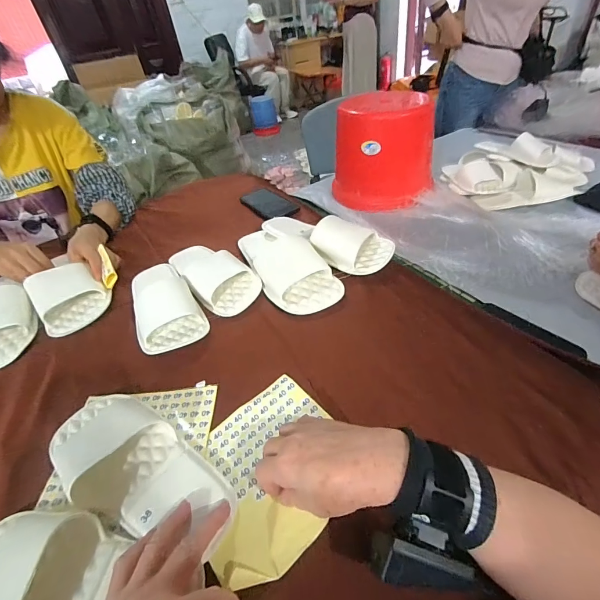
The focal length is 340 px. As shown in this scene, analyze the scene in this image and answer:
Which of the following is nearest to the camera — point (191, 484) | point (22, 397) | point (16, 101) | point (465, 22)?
point (191, 484)

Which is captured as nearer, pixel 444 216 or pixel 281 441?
pixel 281 441

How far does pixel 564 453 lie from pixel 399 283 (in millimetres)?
283

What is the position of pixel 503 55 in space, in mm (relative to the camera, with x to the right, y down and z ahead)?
(795, -954, 1252)

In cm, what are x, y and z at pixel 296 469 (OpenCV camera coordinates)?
(-0.2, 13.5, 28.1)

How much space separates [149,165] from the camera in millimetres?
1791

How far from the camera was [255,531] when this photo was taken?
1.064ft

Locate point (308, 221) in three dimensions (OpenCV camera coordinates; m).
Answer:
(0.021, -0.177, 0.749)

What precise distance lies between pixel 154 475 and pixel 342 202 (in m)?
0.83

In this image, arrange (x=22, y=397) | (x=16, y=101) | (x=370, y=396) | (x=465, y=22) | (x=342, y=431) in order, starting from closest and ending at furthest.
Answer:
(x=342, y=431), (x=370, y=396), (x=22, y=397), (x=16, y=101), (x=465, y=22)

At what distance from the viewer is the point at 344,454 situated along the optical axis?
27.1 cm

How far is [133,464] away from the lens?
0.38 metres

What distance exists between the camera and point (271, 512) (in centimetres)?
33.5

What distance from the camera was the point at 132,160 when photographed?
1.75m

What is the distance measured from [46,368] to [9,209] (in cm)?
53.2

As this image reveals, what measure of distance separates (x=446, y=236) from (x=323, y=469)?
0.65 meters

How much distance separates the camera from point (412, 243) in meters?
0.78

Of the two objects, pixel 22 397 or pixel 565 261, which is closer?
pixel 22 397

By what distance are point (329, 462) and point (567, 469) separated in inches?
9.44

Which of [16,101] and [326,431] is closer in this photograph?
[326,431]

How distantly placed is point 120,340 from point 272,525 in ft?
1.18

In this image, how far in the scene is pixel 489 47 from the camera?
1.25 metres

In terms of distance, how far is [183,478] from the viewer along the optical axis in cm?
35.1
